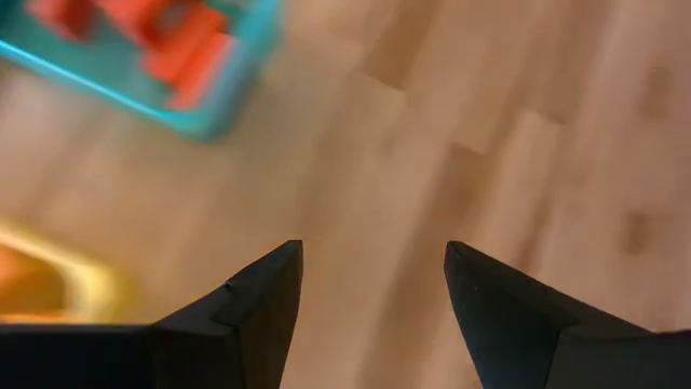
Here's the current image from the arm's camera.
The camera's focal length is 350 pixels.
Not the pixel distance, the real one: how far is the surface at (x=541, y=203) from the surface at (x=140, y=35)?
29.5cm
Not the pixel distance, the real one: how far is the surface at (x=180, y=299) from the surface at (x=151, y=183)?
7.8cm
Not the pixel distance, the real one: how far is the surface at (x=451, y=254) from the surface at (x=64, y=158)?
25.4cm
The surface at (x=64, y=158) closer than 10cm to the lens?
No
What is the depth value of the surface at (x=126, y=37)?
24.7cm
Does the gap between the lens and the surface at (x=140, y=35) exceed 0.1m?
Yes
